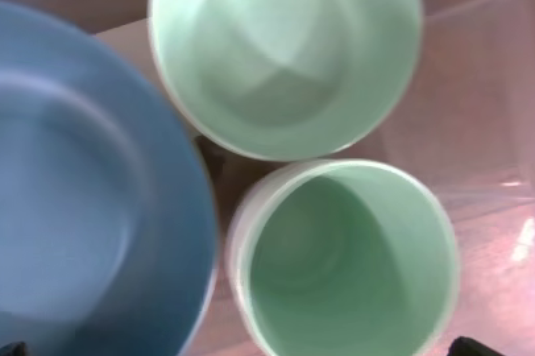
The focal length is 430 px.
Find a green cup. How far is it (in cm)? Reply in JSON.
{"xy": [286, 48], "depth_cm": 23.9}
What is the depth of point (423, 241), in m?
0.164
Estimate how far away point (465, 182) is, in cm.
28.1
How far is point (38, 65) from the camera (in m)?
0.193
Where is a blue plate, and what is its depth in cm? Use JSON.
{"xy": [20, 228], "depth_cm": 23.0}
